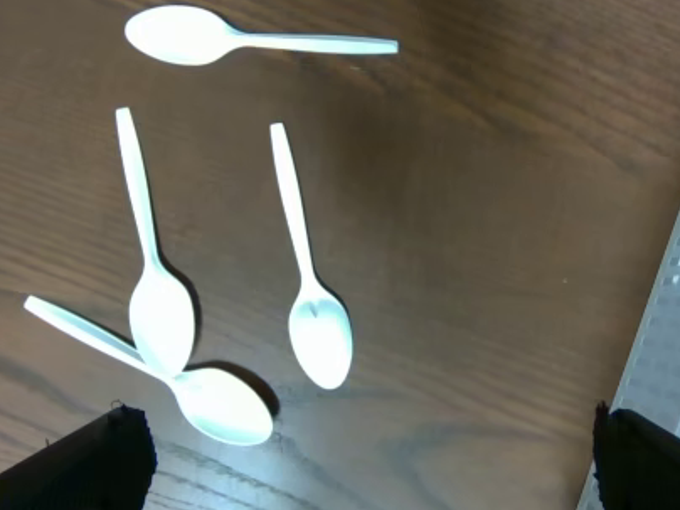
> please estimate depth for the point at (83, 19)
352 mm.
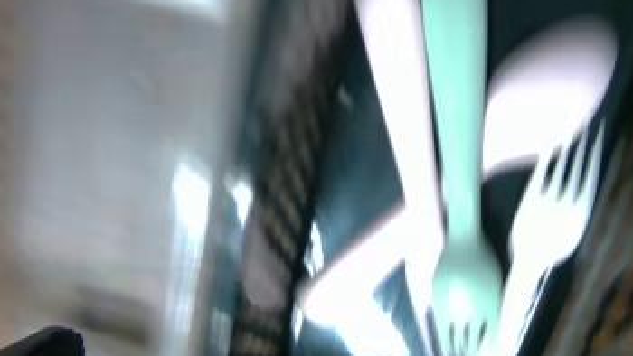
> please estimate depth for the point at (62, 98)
256 mm.
